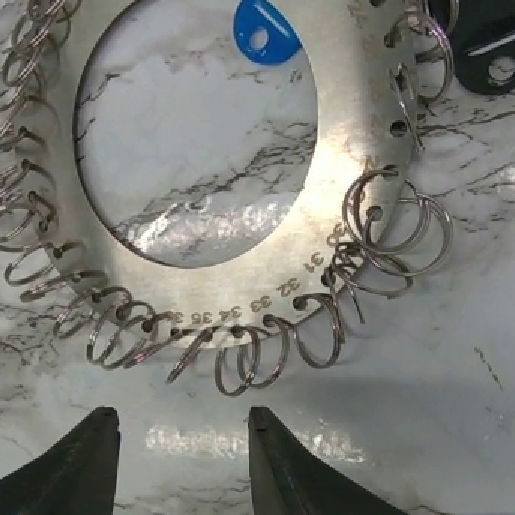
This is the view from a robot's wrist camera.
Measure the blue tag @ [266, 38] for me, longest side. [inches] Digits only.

0.9

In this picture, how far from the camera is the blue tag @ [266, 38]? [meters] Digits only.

0.173

